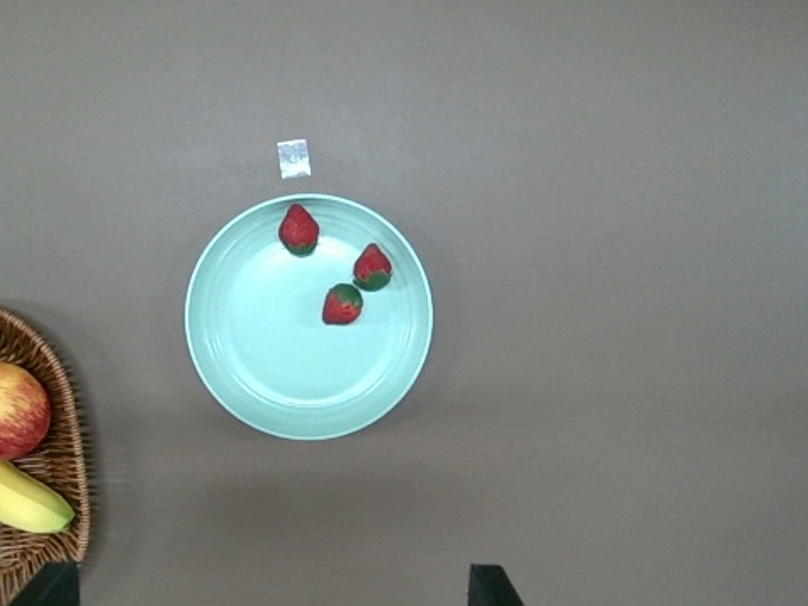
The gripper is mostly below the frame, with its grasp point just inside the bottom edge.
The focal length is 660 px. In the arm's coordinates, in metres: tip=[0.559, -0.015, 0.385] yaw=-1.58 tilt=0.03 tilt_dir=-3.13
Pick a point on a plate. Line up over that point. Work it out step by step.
Plate: pixel (299, 377)
Going straight down, the gripper lands at: (305, 349)
Offset right in the picture ≈ -0.006 m
Offset up in the picture ≈ -0.024 m
Picture right, in the arm's axes = (cos(yaw), sin(yaw)) = (cos(-1.58), sin(-1.58)) = (-0.009, -1.000)
Picture up, in the arm's axes = (-sin(yaw), cos(yaw)) = (1.000, -0.009)
Move = offset right × picture right + offset up × picture up = -0.006 × (-0.009, -1.000) + (-0.024) × (1.000, -0.009) = (-0.024, 0.006) m
New position = tip + move = (0.559, -0.015) + (-0.024, 0.006) = (0.535, -0.009) m
Length of the move = √((-0.024)² + 0.006²) = 0.025 m
Lined up to begin with (within 0.02 m)? 0.025 ≥ 0.02, so no
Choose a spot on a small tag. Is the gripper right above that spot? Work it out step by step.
Small tag: pixel (291, 151)
Going straight down, the gripper lands at: (305, 349)
Offset right in the picture ≈ -0.008 m
Offset up in the picture ≈ 0.161 m
Picture right, in the arm's axes = (cos(yaw), sin(yaw)) = (cos(-1.58), sin(-1.58)) = (-0.009, -1.000)
Picture up, in the arm's axes = (-sin(yaw), cos(yaw)) = (1.000, -0.009)
Move = offset right × picture right + offset up × picture up = -0.008 × (-0.009, -1.000) + 0.161 × (1.000, -0.009) = (0.161, 0.007) m
New position = tip + move = (0.559, -0.015) + (0.161, 0.007) = (0.720, -0.008) m
Length of the move = √(0.161² + 0.007²) = 0.161 m
Lined up (within 0.02 m)? 0.161 ≥ 0.02, so no
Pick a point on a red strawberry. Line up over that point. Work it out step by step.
Red strawberry: pixel (299, 233)
Going straight down, the gripper lands at: (305, 349)
Offset right in the picture ≈ -0.002 m
Offset up in the picture ≈ 0.094 m
Picture right, in the arm's axes = (cos(yaw), sin(yaw)) = (cos(-1.58), sin(-1.58)) = (-0.009, -1.000)
Picture up, in the arm's axes = (-sin(yaw), cos(yaw)) = (1.000, -0.009)
Move = offset right × picture right + offset up × picture up = -0.002 × (-0.009, -1.000) + 0.094 × (1.000, -0.009) = (0.094, 0.001) m
New position = tip + move = (0.559, -0.015) + (0.094, 0.001) = (0.653, -0.014) m
Length of the move = √(0.094² + 0.001²) = 0.094 m
Lined up to begin with (within 0.02 m)? 0.094 ≥ 0.02, so no
